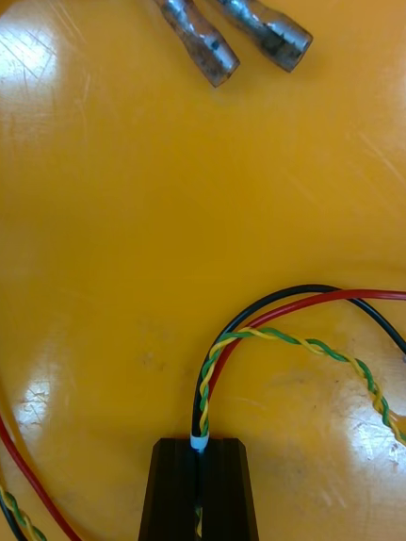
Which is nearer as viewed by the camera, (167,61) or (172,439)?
(167,61)

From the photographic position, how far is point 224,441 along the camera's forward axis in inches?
3.84

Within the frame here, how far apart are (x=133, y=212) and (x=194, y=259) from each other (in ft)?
0.057

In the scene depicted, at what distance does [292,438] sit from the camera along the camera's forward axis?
98 mm

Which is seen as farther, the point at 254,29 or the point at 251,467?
the point at 251,467

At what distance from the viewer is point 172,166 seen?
8.0 centimetres

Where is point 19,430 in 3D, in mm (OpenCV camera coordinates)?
(-50, 43, 100)

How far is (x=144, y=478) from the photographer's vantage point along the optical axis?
103 millimetres

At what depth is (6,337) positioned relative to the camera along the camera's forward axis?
3.63 inches

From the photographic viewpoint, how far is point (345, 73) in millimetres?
74

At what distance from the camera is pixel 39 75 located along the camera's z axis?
76 millimetres

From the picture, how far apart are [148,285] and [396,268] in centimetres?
5.7

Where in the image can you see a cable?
[204,391]

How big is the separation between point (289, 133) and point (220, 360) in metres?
0.055

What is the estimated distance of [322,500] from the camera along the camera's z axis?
0.103m

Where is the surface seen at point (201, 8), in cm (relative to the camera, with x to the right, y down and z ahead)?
(0.0, -5.1, 7.2)

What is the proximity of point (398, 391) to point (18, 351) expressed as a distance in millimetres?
97
